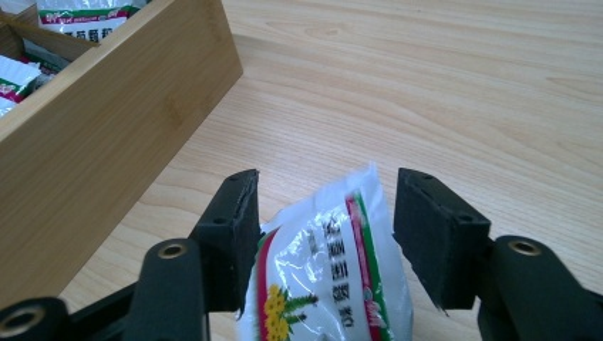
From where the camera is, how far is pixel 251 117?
211 mm

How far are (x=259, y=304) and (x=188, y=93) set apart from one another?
0.13 meters

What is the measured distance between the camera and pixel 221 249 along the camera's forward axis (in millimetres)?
68

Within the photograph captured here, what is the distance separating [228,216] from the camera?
71 millimetres

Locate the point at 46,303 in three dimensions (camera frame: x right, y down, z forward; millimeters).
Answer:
(-45, 23, 54)

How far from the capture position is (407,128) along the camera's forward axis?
0.19m

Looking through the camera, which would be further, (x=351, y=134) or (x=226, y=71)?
(x=226, y=71)

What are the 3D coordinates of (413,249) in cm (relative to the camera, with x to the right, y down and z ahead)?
(3.1, 2.2, 8.6)

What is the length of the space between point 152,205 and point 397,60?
0.19 meters

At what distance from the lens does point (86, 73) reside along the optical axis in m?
0.13

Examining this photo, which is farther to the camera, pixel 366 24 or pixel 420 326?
pixel 366 24

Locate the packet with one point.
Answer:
(327, 277)

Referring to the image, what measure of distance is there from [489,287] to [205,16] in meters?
0.20

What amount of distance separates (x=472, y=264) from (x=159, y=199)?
0.17 metres

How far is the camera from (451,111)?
195mm

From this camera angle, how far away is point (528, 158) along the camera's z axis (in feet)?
0.56

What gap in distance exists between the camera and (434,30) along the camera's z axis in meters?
0.24

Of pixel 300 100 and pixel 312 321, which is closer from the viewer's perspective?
pixel 312 321
